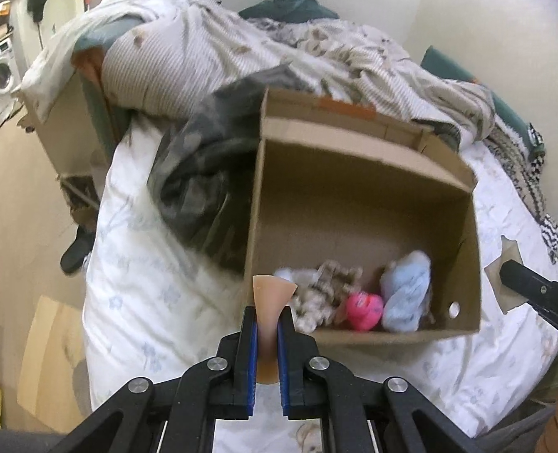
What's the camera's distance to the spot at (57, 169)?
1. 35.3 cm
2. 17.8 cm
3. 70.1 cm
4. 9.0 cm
3. 70.1 cm
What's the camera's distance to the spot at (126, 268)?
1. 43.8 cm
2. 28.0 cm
2. 28.0 cm
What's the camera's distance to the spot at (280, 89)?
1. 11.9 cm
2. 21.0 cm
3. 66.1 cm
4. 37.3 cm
4. 37.3 cm
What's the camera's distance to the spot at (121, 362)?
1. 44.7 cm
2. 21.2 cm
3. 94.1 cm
2. 21.2 cm
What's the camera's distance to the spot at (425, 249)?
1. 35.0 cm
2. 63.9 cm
1. 35.0 cm
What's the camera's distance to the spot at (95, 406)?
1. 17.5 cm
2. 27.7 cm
1. 17.5 cm
